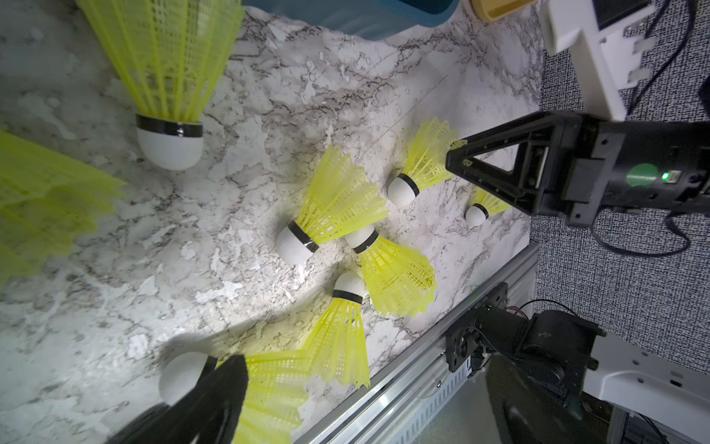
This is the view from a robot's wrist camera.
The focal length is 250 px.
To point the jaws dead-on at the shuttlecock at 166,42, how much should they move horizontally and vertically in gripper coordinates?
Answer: It's 7.7 centimeters left and 10.5 centimeters up.
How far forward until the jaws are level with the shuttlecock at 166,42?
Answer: Around 5.6 centimeters to go.
